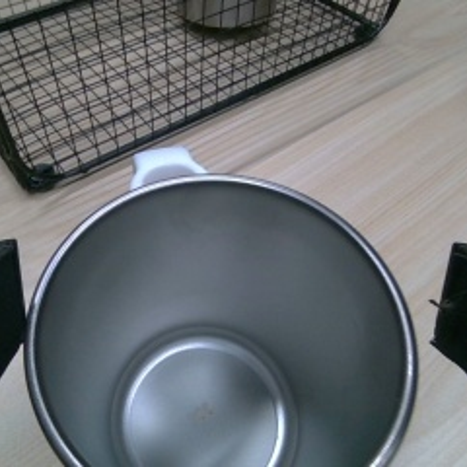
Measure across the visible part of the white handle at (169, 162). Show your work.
Actual span ≈ 2.1 cm
Edge pixels: (133, 171), (193, 157)
Span in the image = √((193 - 133)² + (171 - 157)²) = 62 px
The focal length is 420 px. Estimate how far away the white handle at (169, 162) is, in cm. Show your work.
Depth = focal length × actual span / span in the image = 420 × 2.1 / 62 = 14.2 cm
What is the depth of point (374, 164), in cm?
27.1
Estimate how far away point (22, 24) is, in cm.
35.8
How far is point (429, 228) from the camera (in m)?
0.240
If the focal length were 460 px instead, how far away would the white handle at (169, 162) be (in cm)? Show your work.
Depth = focal length × actual span / span in the image = 460 × 2.1 / 62 = 15.6 cm
